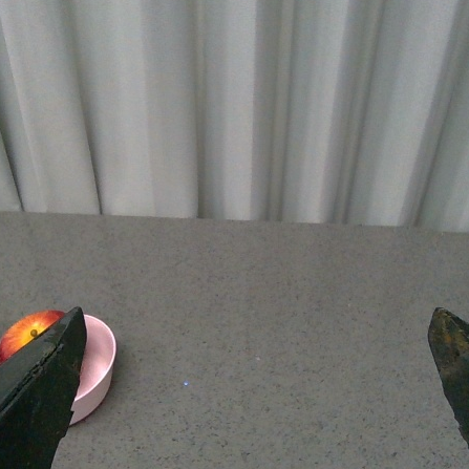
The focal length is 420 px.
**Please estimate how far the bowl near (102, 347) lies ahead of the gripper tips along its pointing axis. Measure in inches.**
9.3 inches along the approach axis.

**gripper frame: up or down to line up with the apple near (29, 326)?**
It's down.

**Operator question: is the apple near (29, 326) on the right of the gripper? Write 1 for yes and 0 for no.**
0

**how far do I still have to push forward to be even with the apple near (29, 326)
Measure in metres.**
Around 0.210 metres to go.

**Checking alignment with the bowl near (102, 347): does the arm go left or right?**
Confirmed: left.

